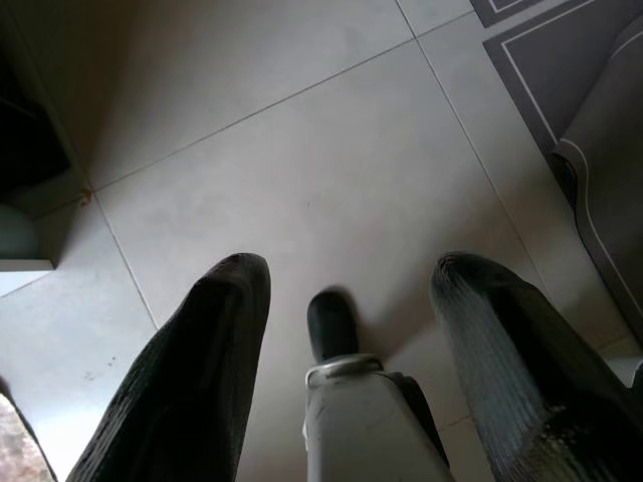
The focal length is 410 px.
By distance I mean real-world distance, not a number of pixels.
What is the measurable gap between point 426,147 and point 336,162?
0.495 feet

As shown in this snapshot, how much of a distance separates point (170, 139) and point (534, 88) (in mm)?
613

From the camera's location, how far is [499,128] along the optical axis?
664 millimetres

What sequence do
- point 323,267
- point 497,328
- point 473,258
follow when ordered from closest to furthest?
1. point 497,328
2. point 473,258
3. point 323,267

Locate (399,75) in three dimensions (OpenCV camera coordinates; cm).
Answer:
(12.2, -27.5, 66.8)

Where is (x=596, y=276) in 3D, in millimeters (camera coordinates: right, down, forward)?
(440, 58, 652)

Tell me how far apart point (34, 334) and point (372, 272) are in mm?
561

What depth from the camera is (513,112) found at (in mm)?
665

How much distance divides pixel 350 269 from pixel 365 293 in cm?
4.6

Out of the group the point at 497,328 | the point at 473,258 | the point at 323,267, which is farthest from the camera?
the point at 323,267

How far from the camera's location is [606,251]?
0.649 metres

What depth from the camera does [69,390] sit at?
25.67 inches

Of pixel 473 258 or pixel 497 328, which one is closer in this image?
pixel 497 328

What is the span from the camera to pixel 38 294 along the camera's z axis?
2.147ft

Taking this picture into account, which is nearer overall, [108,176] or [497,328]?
[497,328]

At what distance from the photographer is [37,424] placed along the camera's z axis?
25.55 inches

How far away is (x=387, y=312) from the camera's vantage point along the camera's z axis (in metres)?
0.650

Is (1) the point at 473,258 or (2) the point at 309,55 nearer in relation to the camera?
(1) the point at 473,258

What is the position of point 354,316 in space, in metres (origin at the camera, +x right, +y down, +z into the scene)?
(0.045, 0.123, 0.650)

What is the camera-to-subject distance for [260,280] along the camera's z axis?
0.308ft

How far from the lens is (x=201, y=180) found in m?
0.662

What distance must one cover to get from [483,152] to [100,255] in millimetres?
653

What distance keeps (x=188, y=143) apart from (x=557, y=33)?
64.3 cm
